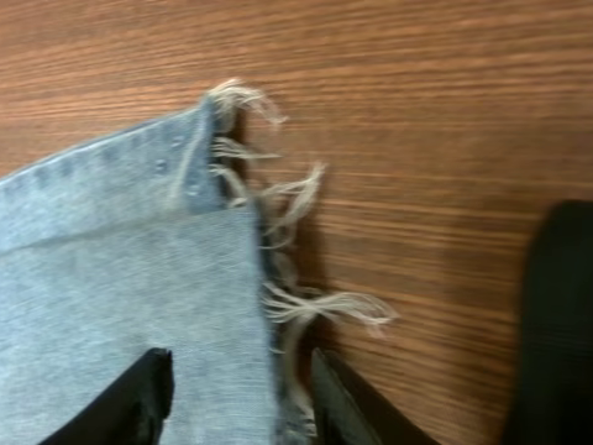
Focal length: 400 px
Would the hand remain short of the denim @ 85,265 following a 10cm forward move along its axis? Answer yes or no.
No.
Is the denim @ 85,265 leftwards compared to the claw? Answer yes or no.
Yes.
